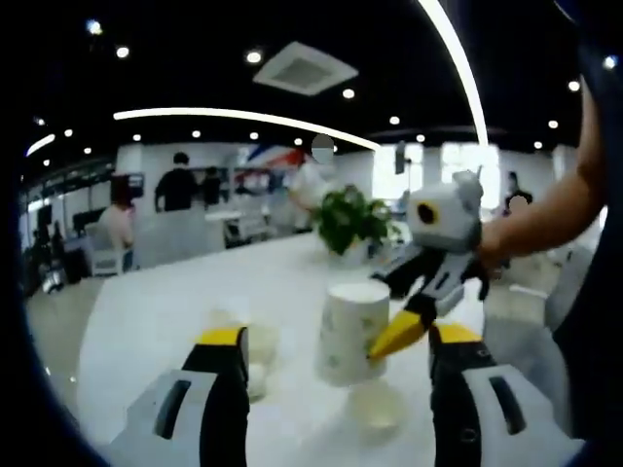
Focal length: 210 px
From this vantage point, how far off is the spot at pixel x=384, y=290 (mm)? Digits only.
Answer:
162
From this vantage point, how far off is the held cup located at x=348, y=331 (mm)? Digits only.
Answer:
142
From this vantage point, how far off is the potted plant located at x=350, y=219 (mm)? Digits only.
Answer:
759
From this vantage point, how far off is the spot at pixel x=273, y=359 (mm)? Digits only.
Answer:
315
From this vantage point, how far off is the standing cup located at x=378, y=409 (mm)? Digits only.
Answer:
239
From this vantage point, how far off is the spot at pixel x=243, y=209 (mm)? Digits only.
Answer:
2723
